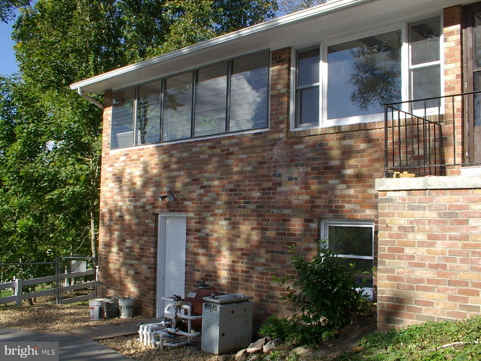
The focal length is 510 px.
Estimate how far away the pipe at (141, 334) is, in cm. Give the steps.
Edges: (142, 324), (140, 343)
Physical size ≈ 29.5 cm
Size in the image = √((142 - 140)² + (343 - 324)²) = 19 px
Depth = focal length · physical size / size in the image = 510 · 29.5 / 19 = 791.8 cm
